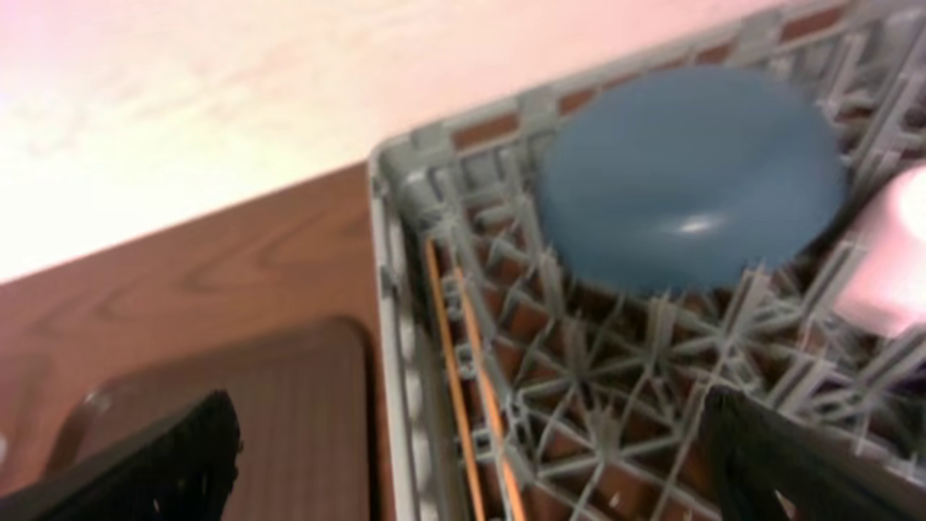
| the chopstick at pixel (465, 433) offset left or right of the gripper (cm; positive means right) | 0.3 |
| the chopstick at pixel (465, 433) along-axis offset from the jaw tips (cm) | 16.8 |
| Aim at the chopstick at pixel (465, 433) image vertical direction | down |
